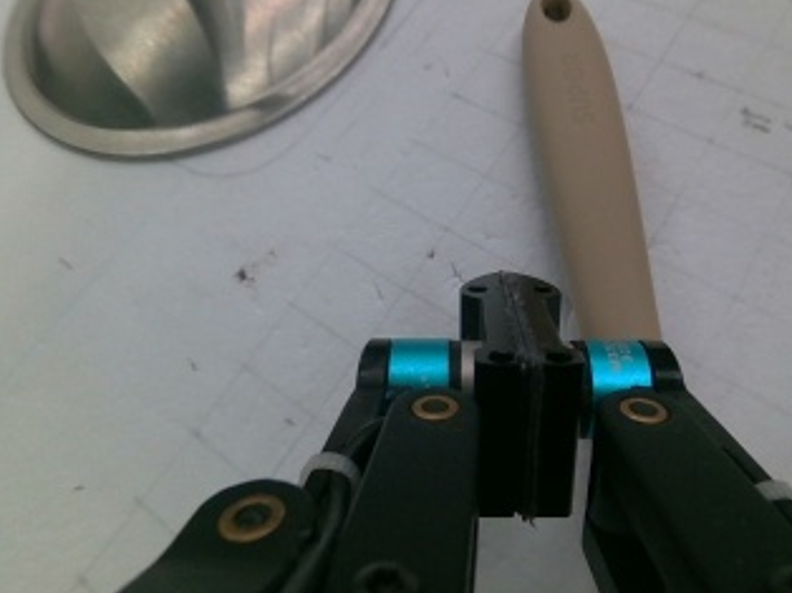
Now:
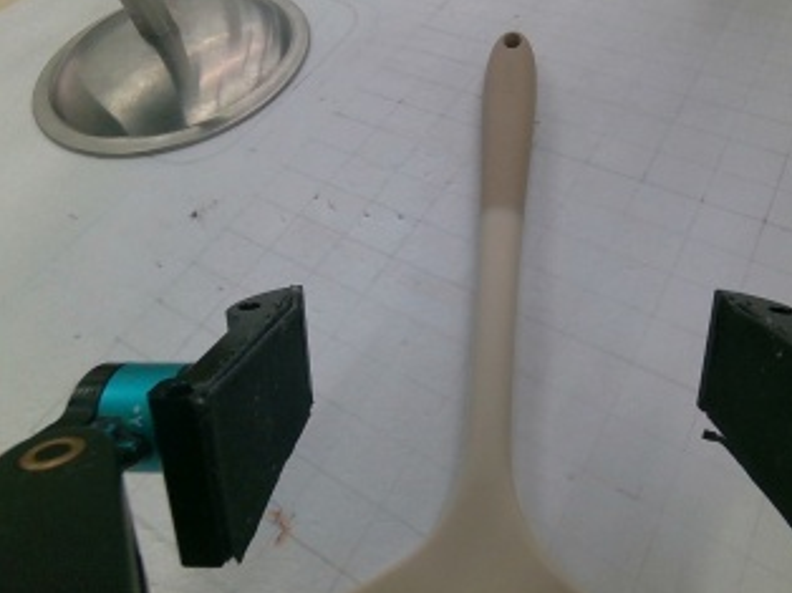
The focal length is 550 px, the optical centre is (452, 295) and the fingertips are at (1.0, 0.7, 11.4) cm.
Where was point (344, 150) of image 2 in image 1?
[470, 165]
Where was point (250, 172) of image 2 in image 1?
[326, 201]
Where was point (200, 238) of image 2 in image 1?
[253, 320]
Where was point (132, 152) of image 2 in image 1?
[146, 154]
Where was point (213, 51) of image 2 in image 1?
out of view
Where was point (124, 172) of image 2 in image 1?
[137, 189]
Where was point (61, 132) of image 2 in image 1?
[44, 114]
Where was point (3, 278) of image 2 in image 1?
out of view
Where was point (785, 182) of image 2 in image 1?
out of view
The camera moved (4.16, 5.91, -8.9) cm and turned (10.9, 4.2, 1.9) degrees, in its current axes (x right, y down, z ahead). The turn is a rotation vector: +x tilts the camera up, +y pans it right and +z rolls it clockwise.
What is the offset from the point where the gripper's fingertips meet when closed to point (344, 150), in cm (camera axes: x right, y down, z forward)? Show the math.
Match in image 1: (470, 165)
Lens distortion: small
Without the rotation = (470, 165) rotated by (-10.9, -4.2, -1.9) degrees = (427, 272)
Parallax in y = 272 − 150 = 122 px
Pixels from centre = 272 − 295 = -23 px
Depth = (focal length × move down − pixels from centre × move ahead) / parallax = (550 × 5.91 − (-23) × (-8.9)) / 122 = (3250.5 − 204.7) / 122 = 3045.8 / 122 = 25.0 cm
Right of the camera = (x − centre x) × depth / focal length = (344 − 452) × 25.0 / 550 = -4.9 cm
Down from the camera = (y − centre y) × depth / focal length = (150 − 295) × 25.0 / 550 = -6.6 cm
Offset = (right, down, depth) − fingertips = (-4.9, -6.6, 25.0) − (1.0, 0.7, 11.4) = (-5.9, -7.3, 13.6) cm
Would closing now pinch that exact spot? no
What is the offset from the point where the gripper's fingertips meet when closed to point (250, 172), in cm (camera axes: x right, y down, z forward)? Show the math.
Match in image 1: (326, 201)
Lens distortion: small
Without the rotation = (326, 201) rotated by (-10.9, -4.2, -1.9) degrees = (283, 311)
Parallax in y = 311 − 172 = 139 px
Pixels from centre = 311 − 295 = 16 px
Depth = (focal length × move down − pixels from centre × move ahead) / parallax = (550 × 5.91 − 16 × (-8.9)) / 139 = (3250.5 − (-142.4)) / 139 = 3392.9 / 139 = 24.4 cm
Right of the camera = (x − centre x) × depth / focal length = (250 − 452) × 24.4 / 550 = -9.0 cm
Down from the camera = (y − centre y) × depth / focal length = (172 − 295) × 24.4 / 550 = -5.5 cm
Offset = (right, down, depth) − fingertips = (-9.0, -5.5, 24.4) − (1.0, 0.7, 11.4) = (-10.0, -6.2, 13.0) cm
Would closing now pinch that exact spot? no
